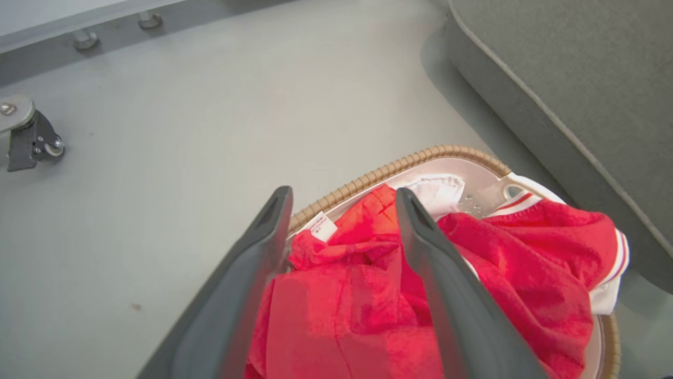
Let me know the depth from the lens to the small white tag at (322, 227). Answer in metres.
0.196 m
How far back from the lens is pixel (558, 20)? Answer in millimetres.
265 mm
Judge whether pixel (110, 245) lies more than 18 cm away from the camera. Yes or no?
yes
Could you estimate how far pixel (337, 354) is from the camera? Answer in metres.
0.146 m
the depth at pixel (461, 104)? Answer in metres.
0.450 m
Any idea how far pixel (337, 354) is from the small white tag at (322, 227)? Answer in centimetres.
8.3 cm
